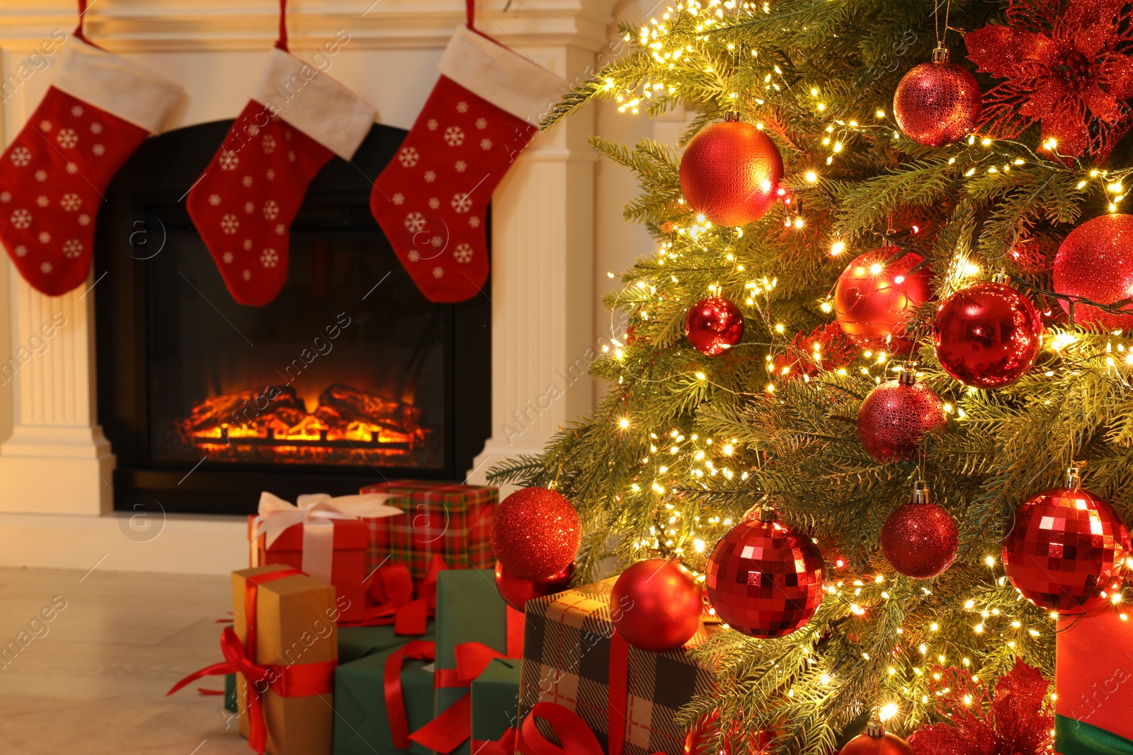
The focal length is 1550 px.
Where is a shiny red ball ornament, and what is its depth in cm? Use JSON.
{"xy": [765, 577], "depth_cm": 108.2}
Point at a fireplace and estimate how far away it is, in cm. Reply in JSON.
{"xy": [275, 356], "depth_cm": 252.1}
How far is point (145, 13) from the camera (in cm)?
237.7
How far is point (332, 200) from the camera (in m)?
2.427
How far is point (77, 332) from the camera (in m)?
2.476
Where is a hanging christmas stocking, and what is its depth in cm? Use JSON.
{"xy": [460, 160], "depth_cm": 230.5}
